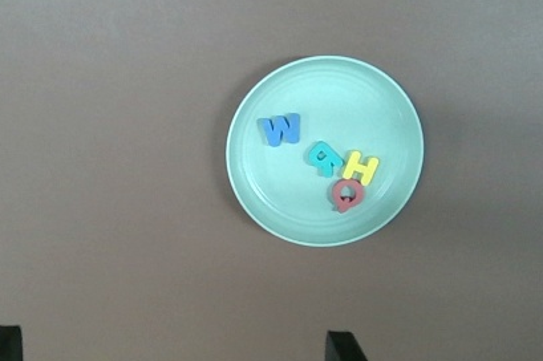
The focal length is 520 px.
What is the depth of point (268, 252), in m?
0.584
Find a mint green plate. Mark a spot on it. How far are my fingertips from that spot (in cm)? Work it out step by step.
Where the fingertips would meet: at (175, 356), depth ≈ 16.4 cm
Mint green plate: at (352, 106), depth ≈ 53.5 cm
Forward = object depth − fingertip depth = 53.5 − 16.4 = 37.1 cm
Right of the fingertips ≈ 16.1 cm
Down from the fingertips ≈ -12.0 cm
Total distance = √(forward² + right² + down²) = √(37.1² + 16.1² + (-12.0)²) = 42.2 cm
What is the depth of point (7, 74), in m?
0.558
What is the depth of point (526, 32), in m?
0.512
